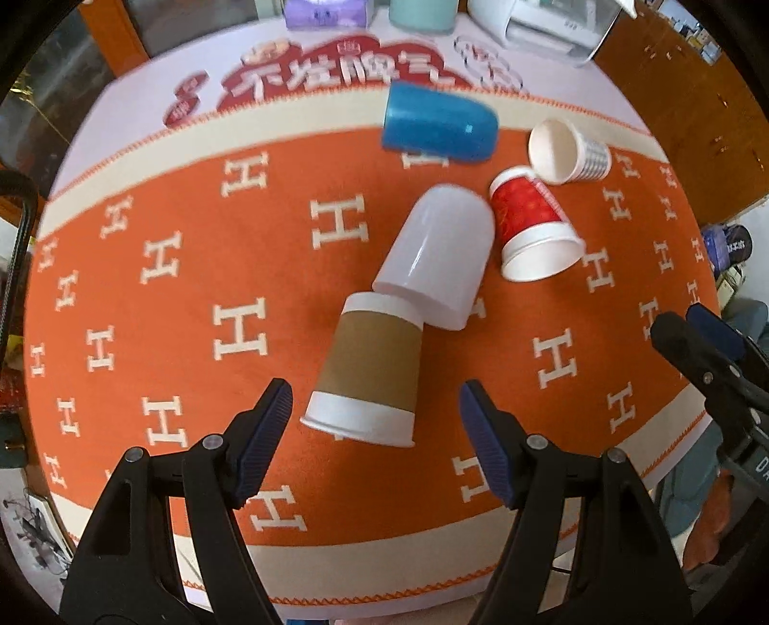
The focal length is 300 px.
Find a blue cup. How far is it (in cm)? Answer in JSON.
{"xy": [431, 122], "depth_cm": 22.0}
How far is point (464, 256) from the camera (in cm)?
18.9
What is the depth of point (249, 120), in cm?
26.9
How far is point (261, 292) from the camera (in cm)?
22.8
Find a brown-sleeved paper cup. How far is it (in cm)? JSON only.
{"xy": [364, 395], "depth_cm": 15.0}
